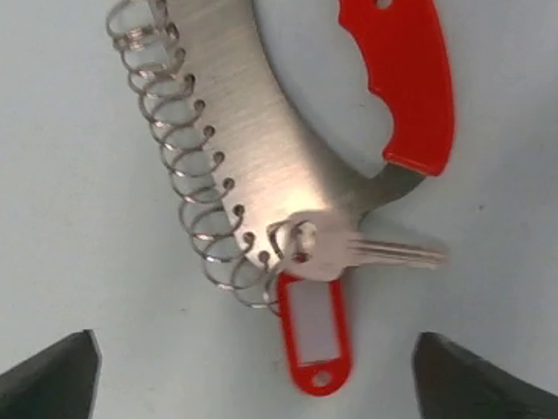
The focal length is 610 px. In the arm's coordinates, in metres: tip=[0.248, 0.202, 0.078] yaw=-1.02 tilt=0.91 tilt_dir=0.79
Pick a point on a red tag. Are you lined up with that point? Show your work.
Red tag: pixel (313, 313)
Where the gripper would land if lowered vertically: (309, 324)
Offset right in the picture ≈ 0.001 m
Offset up in the picture ≈ 0.004 m
Picture right, in the arm's axes = (cos(yaw), sin(yaw)) = (cos(-1.02), sin(-1.02)) = (0.523, -0.852)
Picture up, in the arm's axes = (-sin(yaw), cos(yaw)) = (0.852, 0.523)
Move = offset right × picture right + offset up × picture up = 0.001 × (0.523, -0.852) + 0.004 × (0.852, 0.523) = (0.004, 0.001) m
New position = tip + move = (0.248, 0.202) + (0.004, 0.001) = (0.252, 0.203) m
Distance to move = √(0.004² + 0.001²) = 0.004 m
Lined up (within 0.02 m)? 0.004 < 0.02, so yes
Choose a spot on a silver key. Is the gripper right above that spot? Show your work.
Silver key: pixel (326, 246)
Where the gripper would land if lowered vertically: (309, 324)
Offset right in the picture ≈ 0.007 m
Offset up in the picture ≈ 0.026 m
Picture right, in the arm's axes = (cos(yaw), sin(yaw)) = (cos(-1.02), sin(-1.02)) = (0.523, -0.852)
Picture up, in the arm's axes = (-sin(yaw), cos(yaw)) = (0.852, 0.523)
Move = offset right × picture right + offset up × picture up = 0.007 × (0.523, -0.852) + 0.026 × (0.852, 0.523) = (0.026, 0.008) m
New position = tip + move = (0.248, 0.202) + (0.026, 0.008) = (0.274, 0.210) m
Distance to move = √(0.026² + 0.008²) = 0.027 m
Lined up (within 0.02 m)? 0.027 ≥ 0.02, so no
